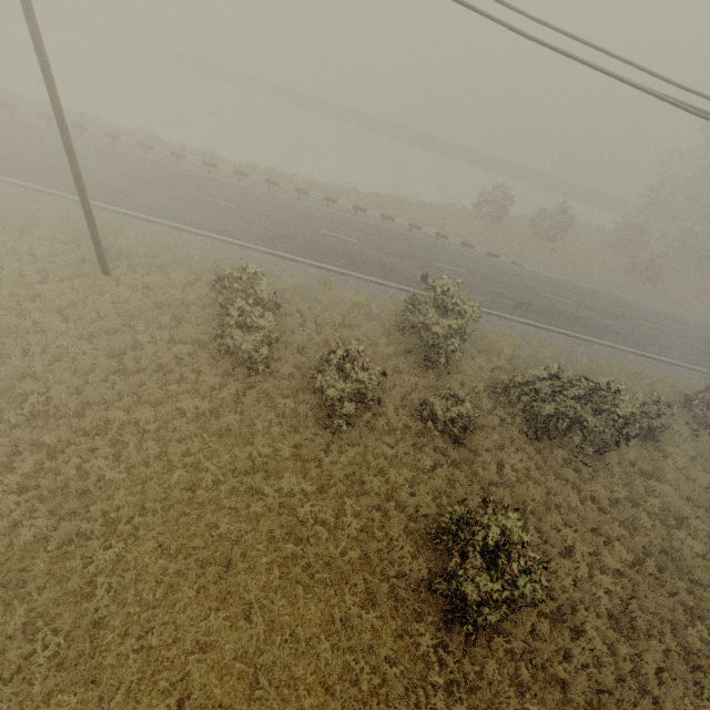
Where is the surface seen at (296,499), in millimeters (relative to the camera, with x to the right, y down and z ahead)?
(-1618, 4021, 9859)

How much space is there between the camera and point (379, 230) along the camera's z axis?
24.0 metres

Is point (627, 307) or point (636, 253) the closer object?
point (627, 307)

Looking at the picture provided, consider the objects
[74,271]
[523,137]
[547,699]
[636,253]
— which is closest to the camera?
[547,699]

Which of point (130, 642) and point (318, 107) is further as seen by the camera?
point (318, 107)

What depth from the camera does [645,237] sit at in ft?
112

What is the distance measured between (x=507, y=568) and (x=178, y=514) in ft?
26.5

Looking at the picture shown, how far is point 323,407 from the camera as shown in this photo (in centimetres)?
1269

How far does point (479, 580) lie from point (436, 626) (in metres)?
2.27

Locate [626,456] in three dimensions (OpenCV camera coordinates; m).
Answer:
(11.18, 4.18, 14.63)

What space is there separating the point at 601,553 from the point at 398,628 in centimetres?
736

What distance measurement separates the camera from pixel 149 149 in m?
22.5

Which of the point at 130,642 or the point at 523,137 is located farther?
the point at 523,137

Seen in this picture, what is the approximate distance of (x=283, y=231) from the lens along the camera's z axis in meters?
20.4

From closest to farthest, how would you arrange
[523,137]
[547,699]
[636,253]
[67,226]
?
[547,699] → [67,226] → [636,253] → [523,137]

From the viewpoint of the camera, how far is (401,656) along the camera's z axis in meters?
8.44

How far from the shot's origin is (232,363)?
13.0 m

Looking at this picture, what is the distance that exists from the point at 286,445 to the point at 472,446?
6806 mm

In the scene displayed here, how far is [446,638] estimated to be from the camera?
8.63 metres

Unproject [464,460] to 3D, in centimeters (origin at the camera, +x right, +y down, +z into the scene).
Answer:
(397, 385, 1290)

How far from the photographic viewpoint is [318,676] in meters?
7.66
